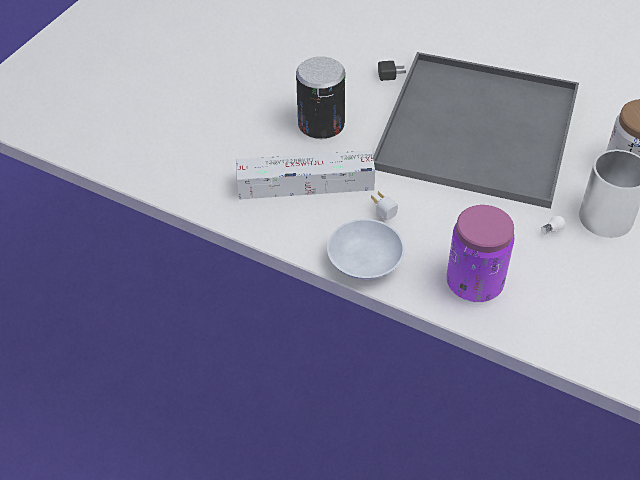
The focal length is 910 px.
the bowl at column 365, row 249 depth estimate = 4.2 feet
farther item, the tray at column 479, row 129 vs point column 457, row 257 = the tray at column 479, row 129
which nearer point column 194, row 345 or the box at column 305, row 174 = the box at column 305, row 174
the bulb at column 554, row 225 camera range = 4.2 feet
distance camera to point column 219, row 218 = 4.3 feet
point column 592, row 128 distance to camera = 4.7 feet
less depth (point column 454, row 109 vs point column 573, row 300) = point column 573, row 300
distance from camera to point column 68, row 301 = 7.5 feet
